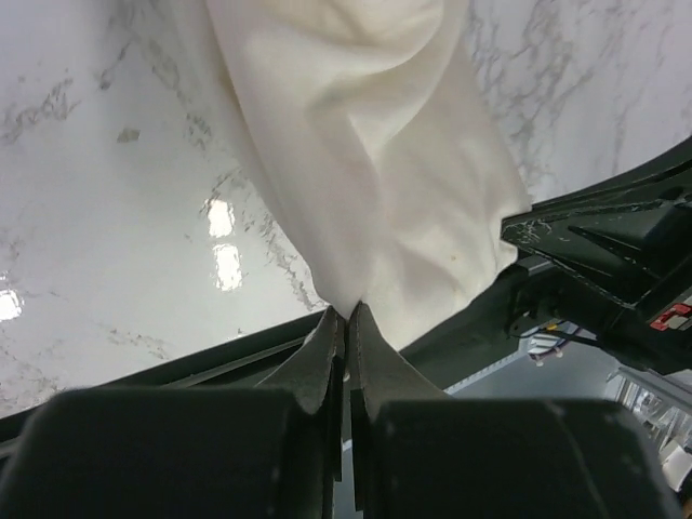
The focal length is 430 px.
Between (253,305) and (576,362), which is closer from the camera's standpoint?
(253,305)

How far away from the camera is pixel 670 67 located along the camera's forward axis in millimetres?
478

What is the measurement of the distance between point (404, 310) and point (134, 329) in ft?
0.556

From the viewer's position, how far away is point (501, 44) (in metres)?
0.322

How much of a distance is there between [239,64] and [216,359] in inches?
8.01

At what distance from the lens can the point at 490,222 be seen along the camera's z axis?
0.227 metres

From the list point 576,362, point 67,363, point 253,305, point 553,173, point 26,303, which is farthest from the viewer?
point 576,362

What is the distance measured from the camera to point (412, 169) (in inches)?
8.10

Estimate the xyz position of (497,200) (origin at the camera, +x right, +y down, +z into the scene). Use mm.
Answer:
(79, -33, 228)

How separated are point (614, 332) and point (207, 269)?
1.335 ft

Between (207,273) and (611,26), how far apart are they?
41.9 centimetres

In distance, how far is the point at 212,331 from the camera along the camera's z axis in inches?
10.89

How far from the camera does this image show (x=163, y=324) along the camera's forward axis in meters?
0.256

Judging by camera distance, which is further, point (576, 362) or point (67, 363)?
point (576, 362)

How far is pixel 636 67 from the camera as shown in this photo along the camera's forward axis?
1.439 feet

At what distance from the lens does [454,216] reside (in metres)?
0.214

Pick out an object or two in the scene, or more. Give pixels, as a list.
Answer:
- cream-white t-shirt [373, 162]

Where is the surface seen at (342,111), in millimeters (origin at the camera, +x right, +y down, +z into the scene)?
(-4, -60, 171)
